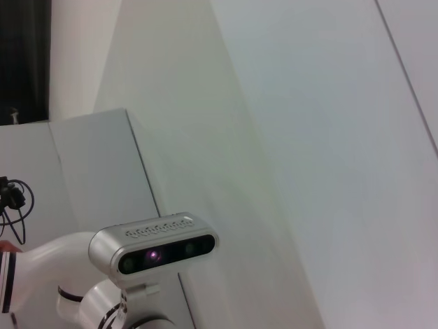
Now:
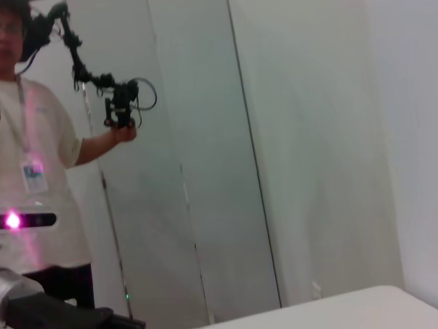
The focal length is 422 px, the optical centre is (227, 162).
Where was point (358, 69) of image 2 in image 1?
[252, 160]
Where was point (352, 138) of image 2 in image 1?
[260, 221]
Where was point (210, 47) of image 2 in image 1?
[117, 163]
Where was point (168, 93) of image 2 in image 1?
[79, 212]
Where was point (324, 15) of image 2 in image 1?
[215, 120]
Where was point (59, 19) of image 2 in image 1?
out of view
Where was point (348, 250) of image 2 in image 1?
out of view
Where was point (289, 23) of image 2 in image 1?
[187, 131]
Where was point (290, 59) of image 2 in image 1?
[194, 162]
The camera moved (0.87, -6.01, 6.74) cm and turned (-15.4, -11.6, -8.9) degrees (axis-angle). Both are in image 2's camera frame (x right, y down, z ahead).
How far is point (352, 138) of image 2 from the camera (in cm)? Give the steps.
Same point in image 1: (260, 221)
Lens distortion: small
Without the rotation = (260, 221) rotated by (15.4, 11.6, 8.9) degrees = (347, 118)
Disparity in y = 118 − 138 = -20 px
Pixels from centre = 118 − 162 = -44 px
Depth = (focal length × move down − pixels from centre × move ahead) ÷ disparity = (422 × (-6.01) − (-44) × 6.74) ÷ (-20) = (-2536.22 − (-296.56)) ÷ (-20) = -2239.66 ÷ (-20) = 112.0 cm
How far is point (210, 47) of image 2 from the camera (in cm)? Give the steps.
Same point in image 1: (117, 163)
Lens distortion: small
Without the rotation = (117, 163) rotated by (15.4, 11.6, 8.9) degrees = (212, 38)
Disparity in y = 38 − 47 = -9 px, too small to triangulate
Depth ≈ 178.9 cm
